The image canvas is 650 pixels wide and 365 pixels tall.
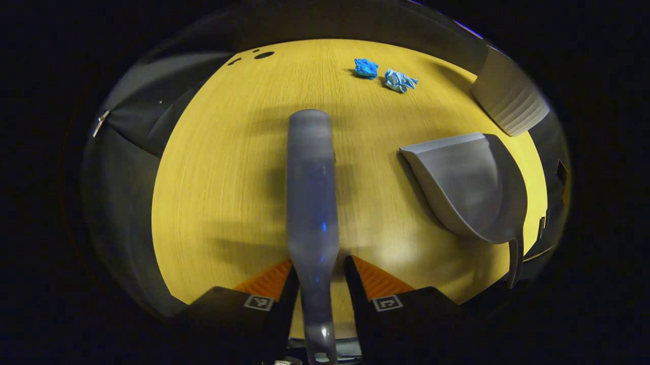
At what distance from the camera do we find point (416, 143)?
172mm

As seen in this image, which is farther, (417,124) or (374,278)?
(417,124)

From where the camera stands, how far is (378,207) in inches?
6.07

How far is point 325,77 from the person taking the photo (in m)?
0.206

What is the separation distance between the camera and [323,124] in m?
0.124

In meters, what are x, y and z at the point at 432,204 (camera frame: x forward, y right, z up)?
(0.146, 0.116, -0.023)

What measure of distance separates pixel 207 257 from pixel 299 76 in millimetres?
325

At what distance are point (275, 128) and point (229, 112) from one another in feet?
0.315

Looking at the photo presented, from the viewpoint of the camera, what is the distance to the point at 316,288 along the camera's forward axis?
0.096 m

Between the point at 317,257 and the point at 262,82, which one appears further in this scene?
the point at 262,82

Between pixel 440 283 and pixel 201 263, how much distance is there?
297 millimetres

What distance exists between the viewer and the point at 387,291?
75 millimetres

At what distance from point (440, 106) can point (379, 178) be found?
0.204 meters

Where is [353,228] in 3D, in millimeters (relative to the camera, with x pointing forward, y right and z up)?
(149, 28, -46)

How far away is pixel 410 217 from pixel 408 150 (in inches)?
3.34

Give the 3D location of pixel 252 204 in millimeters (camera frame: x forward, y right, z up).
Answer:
(154, -74, -22)

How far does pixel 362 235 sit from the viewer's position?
0.147 metres

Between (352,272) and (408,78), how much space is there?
0.287 metres

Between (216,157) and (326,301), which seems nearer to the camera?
(326,301)

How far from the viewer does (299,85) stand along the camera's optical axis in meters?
0.201

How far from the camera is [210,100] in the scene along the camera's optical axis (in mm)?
203
